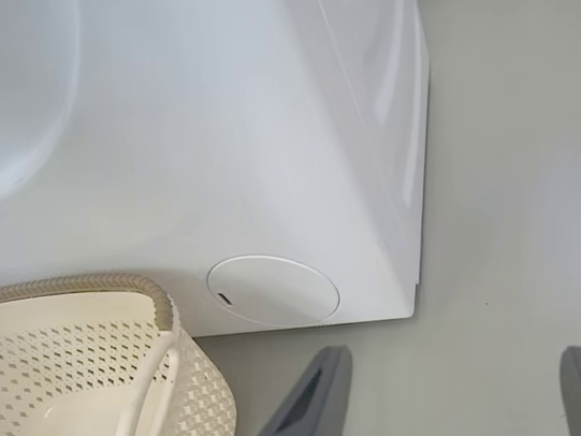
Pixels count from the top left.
Q: Point to a big white front-loading washing machine.
A: column 179, row 105
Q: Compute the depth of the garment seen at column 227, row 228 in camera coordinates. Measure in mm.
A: Not visible
Q: Estimate the distance from the camera to the surface at column 353, row 222. Measure in mm.
A: Roughly 355mm
